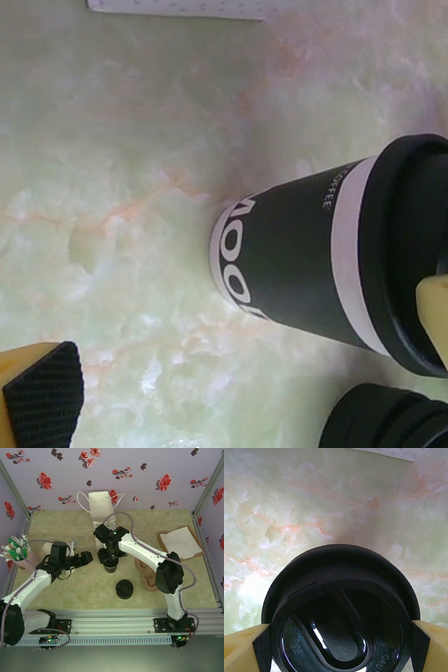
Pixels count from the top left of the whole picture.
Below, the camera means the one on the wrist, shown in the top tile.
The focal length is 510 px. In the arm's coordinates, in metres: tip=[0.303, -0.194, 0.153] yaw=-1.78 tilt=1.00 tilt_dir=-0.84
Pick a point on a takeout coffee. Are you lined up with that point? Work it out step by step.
Takeout coffee: pixel (309, 257)
Spot straight below the gripper: (35, 313)
Offset right in the picture ≈ 0.071 m
Offset up in the picture ≈ 0.023 m
Picture right, in the arm's axes = (cos(yaw), sin(yaw)) = (cos(-1.78), sin(-1.78)) = (-0.208, -0.978)
Picture up, in the arm's axes = (-sin(yaw), cos(yaw)) = (0.978, -0.208)
Move = offset right · picture right + offset up · picture up = 0.071 · (-0.208, -0.978) + 0.023 · (0.978, -0.208) = (0.008, -0.074) m
New position = tip + move = (0.303, -0.194) + (0.008, -0.074) = (0.311, -0.268) m
Distance to move = √(0.008² + (-0.074)²) = 0.074 m
Lined up (within 0.02 m)? 0.074 ≥ 0.02, so no
